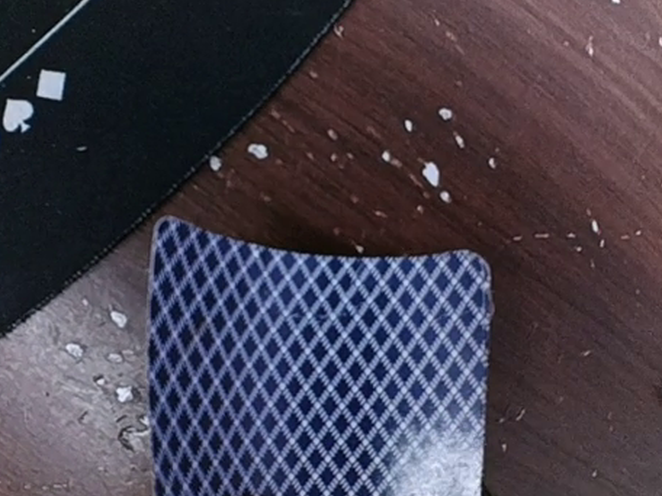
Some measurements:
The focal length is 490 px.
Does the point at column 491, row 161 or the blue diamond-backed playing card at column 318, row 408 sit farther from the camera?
the point at column 491, row 161
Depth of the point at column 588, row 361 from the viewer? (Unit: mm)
119 millimeters
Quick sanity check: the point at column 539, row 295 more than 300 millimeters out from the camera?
no
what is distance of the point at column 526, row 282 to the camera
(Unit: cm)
11.6 centimeters
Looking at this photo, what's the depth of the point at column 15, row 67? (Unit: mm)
95 millimeters
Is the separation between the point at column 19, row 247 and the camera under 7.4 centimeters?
no
